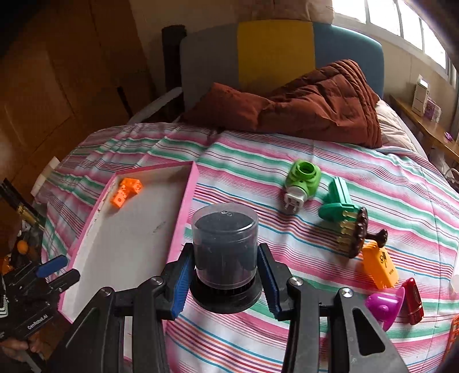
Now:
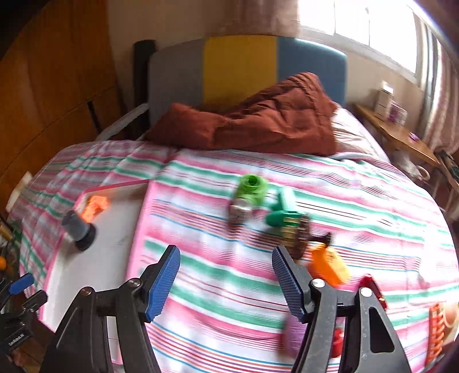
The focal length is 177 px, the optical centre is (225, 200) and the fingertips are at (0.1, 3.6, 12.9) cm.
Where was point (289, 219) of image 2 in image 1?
[348, 212]
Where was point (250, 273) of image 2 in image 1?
[301, 270]
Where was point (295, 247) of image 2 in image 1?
[351, 244]
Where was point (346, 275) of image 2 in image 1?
[395, 278]
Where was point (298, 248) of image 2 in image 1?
[355, 246]
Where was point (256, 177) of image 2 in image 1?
[309, 164]
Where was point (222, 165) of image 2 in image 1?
[269, 150]
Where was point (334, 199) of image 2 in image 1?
[382, 194]
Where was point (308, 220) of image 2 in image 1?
[365, 215]
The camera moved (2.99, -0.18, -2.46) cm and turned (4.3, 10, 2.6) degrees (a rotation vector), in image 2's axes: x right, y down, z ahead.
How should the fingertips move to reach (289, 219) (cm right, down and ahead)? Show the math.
In image 1: (348, 212)
Lens distortion: too large to triangulate
Depth by eye: about 22.4 cm
Right of the camera: about 8.6 cm
Down from the camera: about 2.5 cm
From the fingertips = (right, down, depth) - fingertips = (8.6, 2.5, 22.4) - (0.1, 3.6, 12.9) = (8.5, -1.1, 9.5) cm
Between the fingers? no
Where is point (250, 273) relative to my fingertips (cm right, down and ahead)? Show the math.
In image 1: (301, 270)
Lens distortion: too large to triangulate
Depth by eye: about 21.4 cm
Right of the camera: about 3.2 cm
Down from the camera: about 9.5 cm
From the fingertips = (right, down, depth) - fingertips = (3.2, 9.5, 21.4) - (0.1, 3.6, 12.9) = (3.1, 5.9, 8.5) cm
Between the fingers? no
